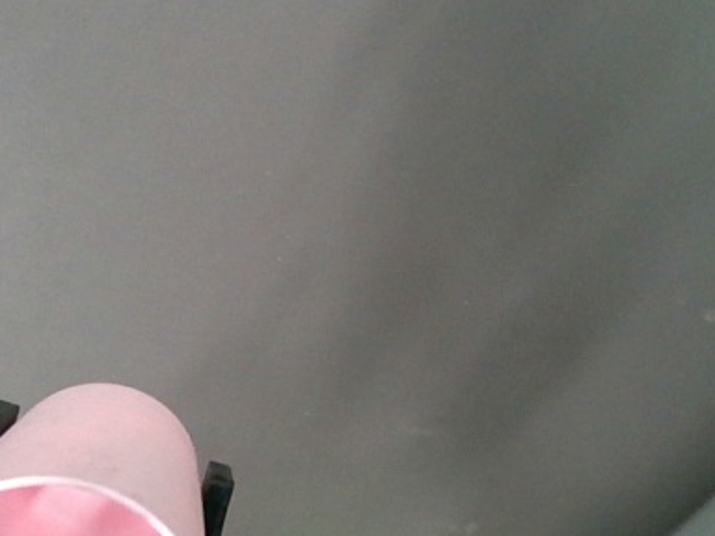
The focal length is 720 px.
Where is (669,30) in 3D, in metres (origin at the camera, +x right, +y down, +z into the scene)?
(0.234, -0.178, 0.581)

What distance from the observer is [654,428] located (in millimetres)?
744

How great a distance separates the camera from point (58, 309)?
1.913 ft

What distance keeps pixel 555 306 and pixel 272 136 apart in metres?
0.30

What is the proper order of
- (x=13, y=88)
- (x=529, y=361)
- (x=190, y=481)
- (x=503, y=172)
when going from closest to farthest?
1. (x=190, y=481)
2. (x=13, y=88)
3. (x=503, y=172)
4. (x=529, y=361)

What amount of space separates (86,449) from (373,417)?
21.10 inches

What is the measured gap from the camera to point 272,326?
2.050 feet

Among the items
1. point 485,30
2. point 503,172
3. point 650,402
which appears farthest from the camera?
point 650,402

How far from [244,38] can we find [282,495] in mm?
431

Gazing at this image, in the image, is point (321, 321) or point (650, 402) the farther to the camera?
point (650, 402)

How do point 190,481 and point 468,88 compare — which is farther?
point 468,88

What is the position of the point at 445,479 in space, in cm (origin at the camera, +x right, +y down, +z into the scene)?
(8.9, 21.6, 72.9)

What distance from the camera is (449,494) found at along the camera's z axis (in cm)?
73.8

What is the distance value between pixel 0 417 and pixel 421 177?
1.385 ft

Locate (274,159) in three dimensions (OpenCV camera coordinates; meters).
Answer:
(-0.065, -0.084, 0.568)

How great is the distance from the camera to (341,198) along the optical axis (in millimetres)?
591

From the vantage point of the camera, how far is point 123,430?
183mm

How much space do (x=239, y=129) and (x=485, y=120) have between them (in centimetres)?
19.1

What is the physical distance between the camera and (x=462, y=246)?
0.63 m

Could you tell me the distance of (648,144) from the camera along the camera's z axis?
0.61m

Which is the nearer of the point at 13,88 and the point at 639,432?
the point at 13,88

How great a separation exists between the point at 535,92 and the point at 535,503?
1.408 feet

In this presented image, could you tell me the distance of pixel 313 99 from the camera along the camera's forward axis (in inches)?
21.85
